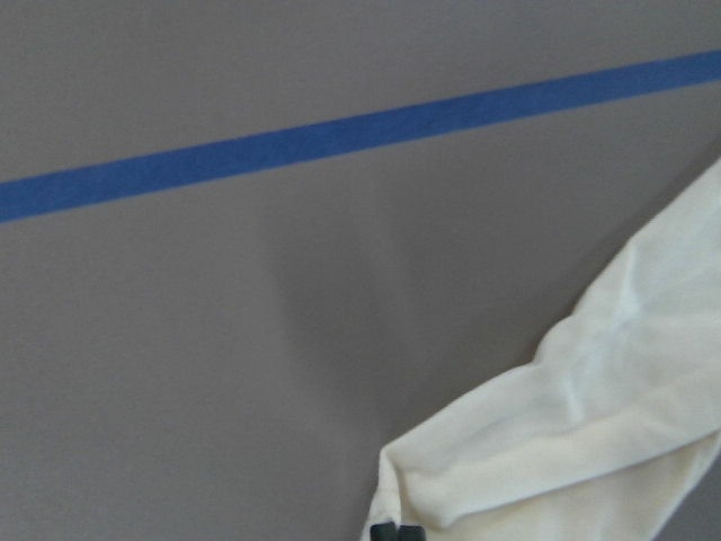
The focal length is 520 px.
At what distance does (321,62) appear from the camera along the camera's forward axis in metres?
0.15

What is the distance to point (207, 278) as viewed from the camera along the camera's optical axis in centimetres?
14.6

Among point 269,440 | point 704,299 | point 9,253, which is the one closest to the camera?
point 9,253

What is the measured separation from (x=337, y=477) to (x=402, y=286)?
0.06m

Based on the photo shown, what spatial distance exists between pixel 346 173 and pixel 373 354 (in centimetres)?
5.5

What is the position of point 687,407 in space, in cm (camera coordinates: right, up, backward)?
(10.8, -4.4, -17.2)

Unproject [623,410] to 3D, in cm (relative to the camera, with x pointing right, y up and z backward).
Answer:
(8.6, -4.5, -17.1)

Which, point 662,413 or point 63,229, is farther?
point 662,413

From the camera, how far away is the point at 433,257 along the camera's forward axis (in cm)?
16.0

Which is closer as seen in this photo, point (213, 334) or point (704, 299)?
point (213, 334)

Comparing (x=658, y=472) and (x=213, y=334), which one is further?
(x=658, y=472)

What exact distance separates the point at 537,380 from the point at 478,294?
33 millimetres

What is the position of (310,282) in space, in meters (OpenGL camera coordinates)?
(-0.015, -0.003, -0.152)

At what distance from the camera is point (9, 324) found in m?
0.14

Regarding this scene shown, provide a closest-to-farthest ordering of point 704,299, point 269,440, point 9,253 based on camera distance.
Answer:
point 9,253, point 269,440, point 704,299

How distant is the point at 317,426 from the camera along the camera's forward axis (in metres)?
0.16

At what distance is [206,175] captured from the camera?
0.14 m

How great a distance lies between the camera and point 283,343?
15.3 centimetres

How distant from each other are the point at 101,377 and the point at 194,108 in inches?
3.03

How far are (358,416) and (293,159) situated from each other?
7.9cm

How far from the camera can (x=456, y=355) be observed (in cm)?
16.5

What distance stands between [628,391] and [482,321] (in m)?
0.06

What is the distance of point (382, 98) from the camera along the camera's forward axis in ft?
0.49
